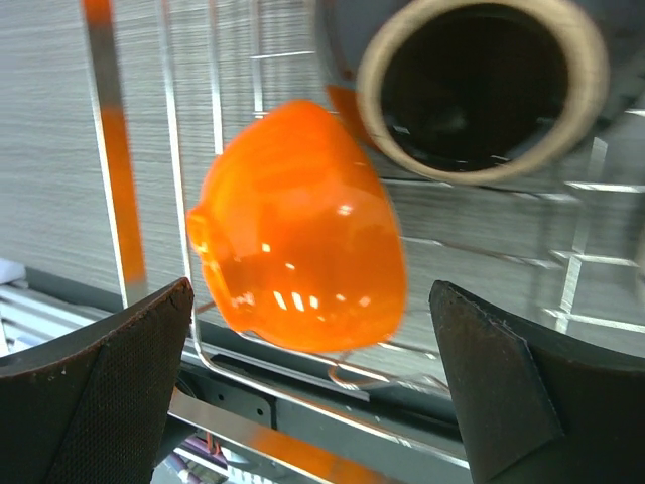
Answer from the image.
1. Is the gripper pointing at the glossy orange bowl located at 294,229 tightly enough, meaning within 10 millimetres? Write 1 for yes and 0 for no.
0
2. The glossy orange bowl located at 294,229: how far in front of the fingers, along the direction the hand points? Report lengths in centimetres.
Close to 0.8 centimetres.
